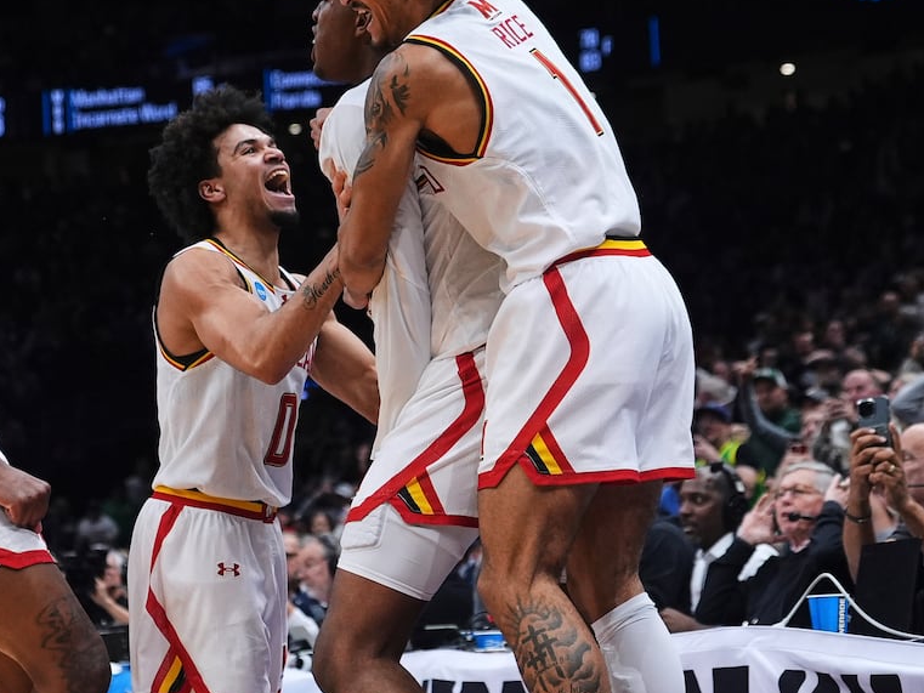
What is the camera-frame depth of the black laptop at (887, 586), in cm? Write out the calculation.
Edges: (893, 540), (880, 635)
Real size across the line of sight ≈ 28.0 cm
Size in the image = √((893 − 880)² + (635 − 540)²) = 96 px
Focal length ≈ 1810 px
Depth = focal length × real size ÷ size in the image = 1810 × 28.0 ÷ 96 = 527.9 cm
